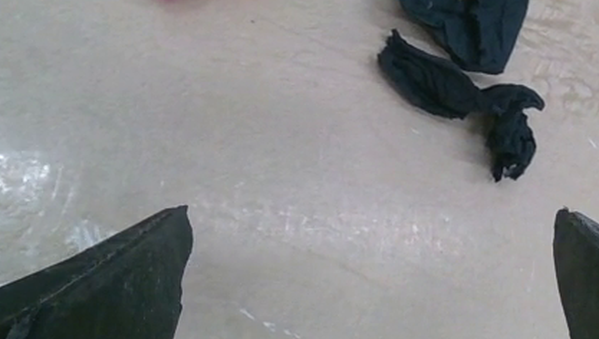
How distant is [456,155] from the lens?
0.921 ft

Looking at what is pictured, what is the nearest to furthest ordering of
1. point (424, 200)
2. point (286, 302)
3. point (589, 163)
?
point (286, 302) < point (424, 200) < point (589, 163)

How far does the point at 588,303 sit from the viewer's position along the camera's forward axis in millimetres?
115

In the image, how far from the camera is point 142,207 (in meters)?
0.244

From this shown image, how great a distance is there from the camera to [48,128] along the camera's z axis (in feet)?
0.781

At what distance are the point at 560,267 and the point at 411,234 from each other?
137mm

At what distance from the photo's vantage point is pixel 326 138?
0.266m

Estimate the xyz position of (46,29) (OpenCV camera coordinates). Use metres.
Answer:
(-0.092, -0.052, 0.242)

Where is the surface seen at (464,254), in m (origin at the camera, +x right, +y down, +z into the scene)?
(0.075, 0.039, 0.276)

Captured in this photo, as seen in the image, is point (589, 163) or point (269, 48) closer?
point (269, 48)

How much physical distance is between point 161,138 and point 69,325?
0.152 m

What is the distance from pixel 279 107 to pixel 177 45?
0.047m

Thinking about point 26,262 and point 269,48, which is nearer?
point 26,262

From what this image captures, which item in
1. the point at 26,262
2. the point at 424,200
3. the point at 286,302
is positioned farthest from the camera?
the point at 424,200

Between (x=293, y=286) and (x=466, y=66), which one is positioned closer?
(x=293, y=286)

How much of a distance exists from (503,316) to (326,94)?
0.130 meters

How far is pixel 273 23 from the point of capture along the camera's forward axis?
0.870ft

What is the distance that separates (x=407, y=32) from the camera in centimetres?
28.1

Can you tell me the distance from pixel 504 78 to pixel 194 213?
0.528 feet

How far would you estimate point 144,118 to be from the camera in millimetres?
247

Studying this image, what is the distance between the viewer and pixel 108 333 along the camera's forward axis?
114mm

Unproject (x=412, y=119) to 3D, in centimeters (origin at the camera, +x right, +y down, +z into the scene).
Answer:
(5.2, -2.3, 27.7)

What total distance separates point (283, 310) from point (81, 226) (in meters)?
0.081
